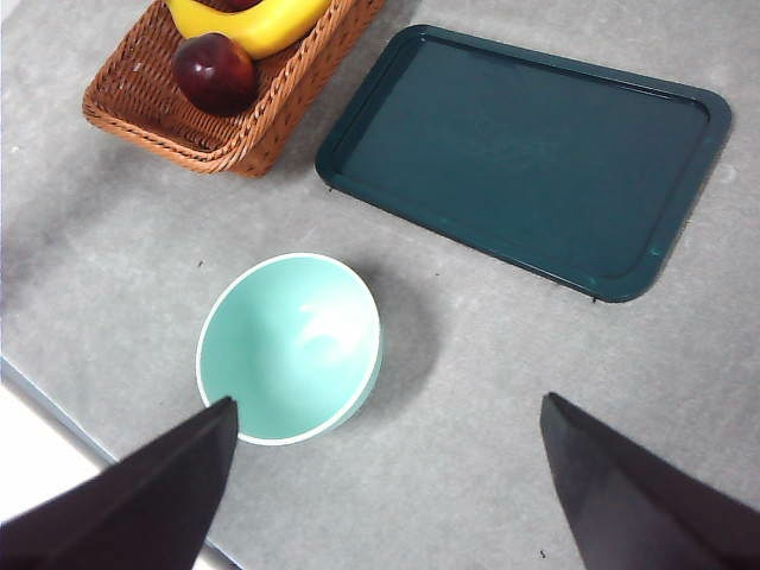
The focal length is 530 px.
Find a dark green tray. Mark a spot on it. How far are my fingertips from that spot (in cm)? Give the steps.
Where the fingertips would meet: pixel (393, 412), depth ≈ 12.3 cm
Dark green tray: pixel (563, 166), depth ≈ 37.3 cm
Ahead = object depth - fingertip depth = 37.3 - 12.3 = 25.0 cm
Right of the fingertips ≈ 12.0 cm
Down from the fingertips ≈ -11.1 cm
Distance = √(ahead² + right² + down²) = √(25.0² + 12.0² + (-11.1)²) = 29.9 cm
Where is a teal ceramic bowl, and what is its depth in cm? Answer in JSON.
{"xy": [291, 344], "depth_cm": 38.2}
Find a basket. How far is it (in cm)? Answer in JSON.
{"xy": [135, 101], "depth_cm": 48.5}
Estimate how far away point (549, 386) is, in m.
0.325
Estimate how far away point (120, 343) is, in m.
0.427
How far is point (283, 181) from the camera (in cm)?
44.4
